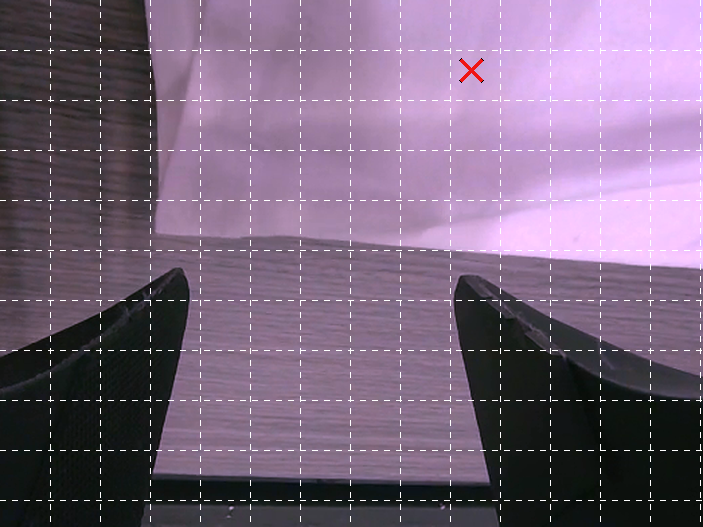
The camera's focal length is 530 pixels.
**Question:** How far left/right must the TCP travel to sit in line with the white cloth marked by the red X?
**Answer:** Right: 4.4 centimetres

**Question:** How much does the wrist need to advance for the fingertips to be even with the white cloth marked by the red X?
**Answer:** Around 5.3 centimetres

